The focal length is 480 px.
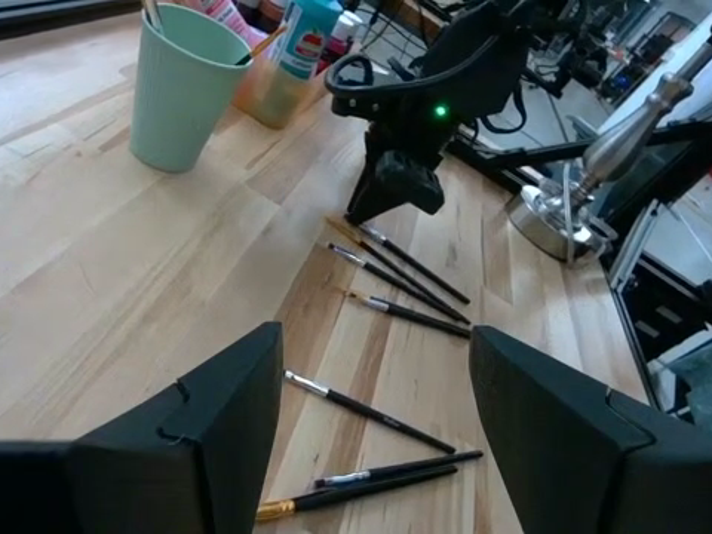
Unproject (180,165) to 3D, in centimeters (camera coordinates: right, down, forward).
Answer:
(-14.6, -8.4, 39.1)

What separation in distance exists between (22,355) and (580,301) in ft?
2.019

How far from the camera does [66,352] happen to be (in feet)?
0.817

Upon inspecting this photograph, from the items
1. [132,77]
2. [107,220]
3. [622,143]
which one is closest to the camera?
[107,220]

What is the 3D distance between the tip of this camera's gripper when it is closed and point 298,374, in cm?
22.1

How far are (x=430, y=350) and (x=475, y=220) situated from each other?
0.941ft

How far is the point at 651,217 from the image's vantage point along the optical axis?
29.74 inches

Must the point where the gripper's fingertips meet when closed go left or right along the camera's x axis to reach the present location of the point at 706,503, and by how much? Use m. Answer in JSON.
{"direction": "right", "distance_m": 0.029}

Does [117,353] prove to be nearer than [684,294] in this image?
Yes

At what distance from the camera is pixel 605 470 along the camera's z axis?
0.062 meters

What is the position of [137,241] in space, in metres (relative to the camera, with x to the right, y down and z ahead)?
(-0.152, -0.018, 0.326)

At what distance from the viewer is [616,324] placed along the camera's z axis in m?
0.646

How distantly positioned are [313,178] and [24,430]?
1.164ft

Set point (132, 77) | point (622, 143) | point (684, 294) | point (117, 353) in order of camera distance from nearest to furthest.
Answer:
1. point (117, 353)
2. point (132, 77)
3. point (622, 143)
4. point (684, 294)

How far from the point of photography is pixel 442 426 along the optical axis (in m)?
0.356

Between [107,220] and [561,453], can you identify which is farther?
[107,220]

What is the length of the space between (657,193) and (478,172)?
272 mm

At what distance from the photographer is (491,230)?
650 millimetres

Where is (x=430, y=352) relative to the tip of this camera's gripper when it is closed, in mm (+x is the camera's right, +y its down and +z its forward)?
(57, 52, 298)

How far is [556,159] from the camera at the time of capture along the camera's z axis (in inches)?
28.87

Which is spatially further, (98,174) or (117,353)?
(98,174)

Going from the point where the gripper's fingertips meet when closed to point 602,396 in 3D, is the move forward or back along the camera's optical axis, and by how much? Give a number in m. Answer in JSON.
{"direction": "back", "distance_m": 0.037}

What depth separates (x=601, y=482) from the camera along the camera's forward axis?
63 millimetres

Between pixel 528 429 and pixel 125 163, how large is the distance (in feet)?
1.236

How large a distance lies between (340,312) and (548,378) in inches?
12.15

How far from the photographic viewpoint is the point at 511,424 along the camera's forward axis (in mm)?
87

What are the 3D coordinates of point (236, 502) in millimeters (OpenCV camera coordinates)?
(-19, 37, 74)
